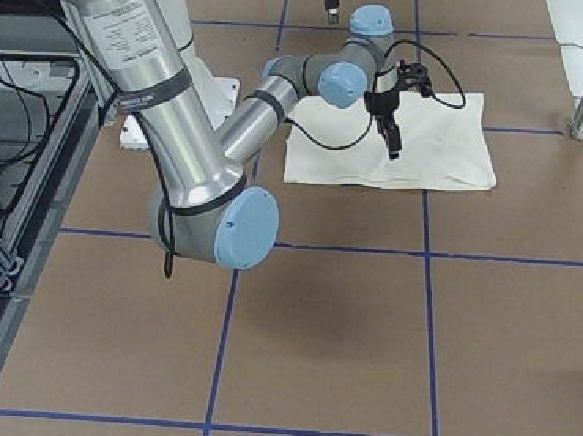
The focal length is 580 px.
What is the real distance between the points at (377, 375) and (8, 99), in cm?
233.2
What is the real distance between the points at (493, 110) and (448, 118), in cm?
14.7
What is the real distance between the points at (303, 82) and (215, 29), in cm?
78.1
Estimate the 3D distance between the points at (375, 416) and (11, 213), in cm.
179.0
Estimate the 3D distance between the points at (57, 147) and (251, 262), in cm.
199.9
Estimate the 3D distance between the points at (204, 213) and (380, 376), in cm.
49.0
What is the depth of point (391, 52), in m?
1.077
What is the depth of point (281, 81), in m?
1.053
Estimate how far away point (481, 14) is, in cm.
175.1
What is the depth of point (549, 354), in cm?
110.0
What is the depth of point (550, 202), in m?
1.319
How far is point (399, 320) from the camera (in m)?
1.147
